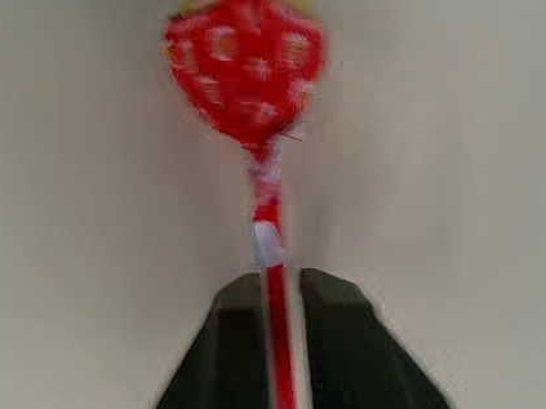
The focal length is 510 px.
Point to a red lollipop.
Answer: (244, 59)
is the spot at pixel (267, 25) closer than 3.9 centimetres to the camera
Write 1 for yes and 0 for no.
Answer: 0
